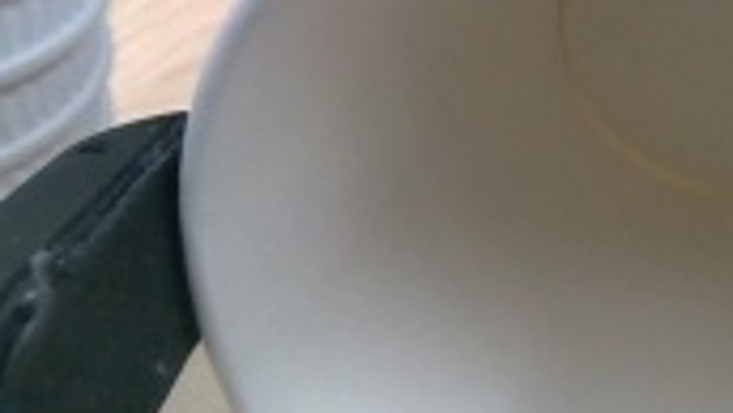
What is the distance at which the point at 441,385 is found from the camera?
0.09 meters

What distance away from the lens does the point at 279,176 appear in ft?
0.26

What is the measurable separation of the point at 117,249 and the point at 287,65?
19 millimetres

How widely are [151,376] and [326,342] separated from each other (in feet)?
0.05

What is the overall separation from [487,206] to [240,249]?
0.03 metres

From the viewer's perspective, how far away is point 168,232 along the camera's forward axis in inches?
3.14

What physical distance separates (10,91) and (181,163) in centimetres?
7.5

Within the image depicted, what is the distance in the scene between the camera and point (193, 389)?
25.0 centimetres

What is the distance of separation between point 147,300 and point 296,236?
13 millimetres

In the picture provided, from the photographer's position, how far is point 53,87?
5.82 inches

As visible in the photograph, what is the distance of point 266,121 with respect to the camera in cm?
7.5

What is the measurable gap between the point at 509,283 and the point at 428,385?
0.52 inches

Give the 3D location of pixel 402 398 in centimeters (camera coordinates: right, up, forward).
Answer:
(0.4, -1.7, 8.6)

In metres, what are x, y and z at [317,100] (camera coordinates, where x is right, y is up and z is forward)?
(-0.004, 0.009, 0.077)

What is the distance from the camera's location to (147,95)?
0.34 metres

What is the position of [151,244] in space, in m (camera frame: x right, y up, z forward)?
(-0.017, -0.003, 0.078)

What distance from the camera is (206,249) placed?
0.256 ft

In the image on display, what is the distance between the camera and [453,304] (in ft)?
0.29
